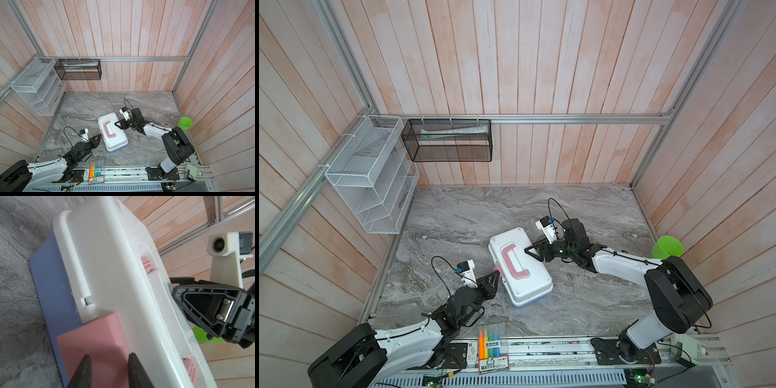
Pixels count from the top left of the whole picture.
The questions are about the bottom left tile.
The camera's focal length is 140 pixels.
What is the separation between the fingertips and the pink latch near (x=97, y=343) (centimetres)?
1.4 cm
